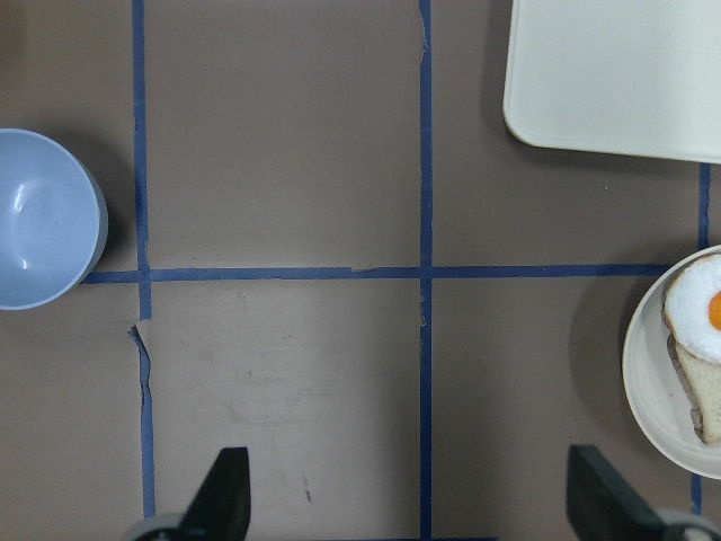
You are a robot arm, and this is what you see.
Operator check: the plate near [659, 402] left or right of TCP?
Right

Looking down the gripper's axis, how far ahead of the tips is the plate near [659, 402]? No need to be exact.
0.28 m

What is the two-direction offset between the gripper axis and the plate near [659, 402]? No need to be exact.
Right: 0.24 m / down: 0.09 m

